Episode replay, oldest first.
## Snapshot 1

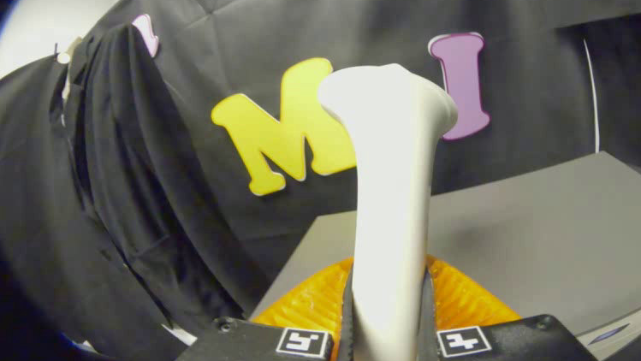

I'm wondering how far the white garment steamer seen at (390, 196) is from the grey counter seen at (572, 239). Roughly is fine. It comes to 251 mm.
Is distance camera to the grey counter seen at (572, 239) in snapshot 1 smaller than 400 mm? yes
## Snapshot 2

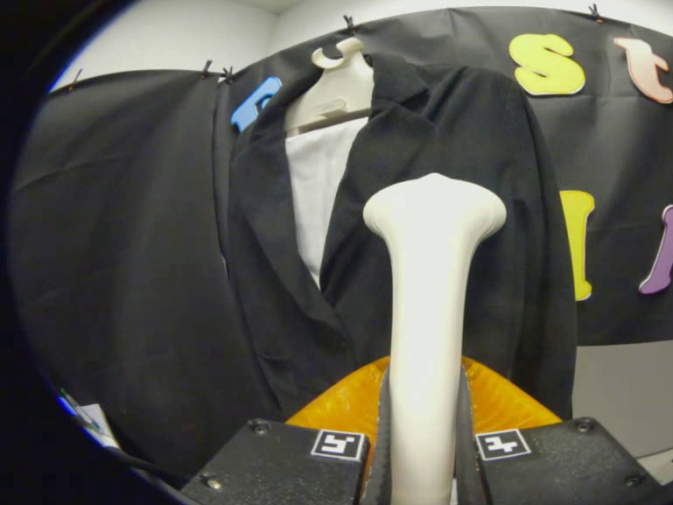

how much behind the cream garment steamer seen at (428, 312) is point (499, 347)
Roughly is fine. Around 91 mm, I think.
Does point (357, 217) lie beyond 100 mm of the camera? yes
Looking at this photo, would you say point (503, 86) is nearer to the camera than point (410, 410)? no
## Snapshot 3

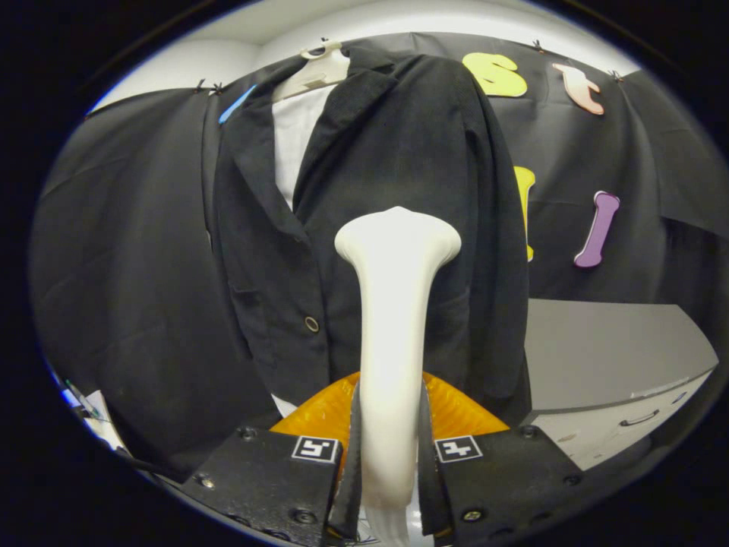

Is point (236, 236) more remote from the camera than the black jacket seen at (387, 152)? yes
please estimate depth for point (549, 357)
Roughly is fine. 241 mm.
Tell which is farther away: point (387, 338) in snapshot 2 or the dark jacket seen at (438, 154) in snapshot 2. The more distant is point (387, 338) in snapshot 2.
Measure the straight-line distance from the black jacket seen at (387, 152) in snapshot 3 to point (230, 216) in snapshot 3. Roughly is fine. My estimate is 231 mm.
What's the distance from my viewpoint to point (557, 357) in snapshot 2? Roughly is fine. Roughly 180 mm.
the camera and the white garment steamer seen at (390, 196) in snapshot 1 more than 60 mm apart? yes
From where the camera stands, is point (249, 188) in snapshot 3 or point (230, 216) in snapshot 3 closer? It's point (249, 188) in snapshot 3.
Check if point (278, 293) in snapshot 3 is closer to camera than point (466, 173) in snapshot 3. no
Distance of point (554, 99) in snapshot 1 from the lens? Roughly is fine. Its depth is about 441 mm.
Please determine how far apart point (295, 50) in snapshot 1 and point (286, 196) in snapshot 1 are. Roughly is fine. Around 430 mm, point to point.
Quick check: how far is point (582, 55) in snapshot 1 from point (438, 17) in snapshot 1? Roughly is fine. About 364 mm apart.
